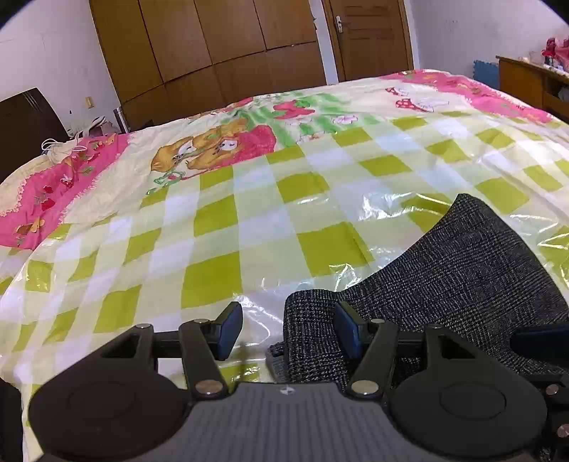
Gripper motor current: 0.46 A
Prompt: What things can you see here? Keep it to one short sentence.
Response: A bed with a checked, plastic-covered surface, a dark piece of fabric, wooden doors, a white wall and black gripper fingers.

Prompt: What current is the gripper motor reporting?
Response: 0.46 A

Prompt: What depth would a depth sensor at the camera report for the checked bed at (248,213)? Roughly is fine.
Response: 29 centimeters.

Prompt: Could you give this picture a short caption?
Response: Dark cloth on a checked bed

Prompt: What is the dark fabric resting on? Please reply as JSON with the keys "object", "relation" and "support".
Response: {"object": "dark fabric", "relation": "on", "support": "checked bed"}

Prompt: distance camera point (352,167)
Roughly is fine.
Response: 32 centimeters.

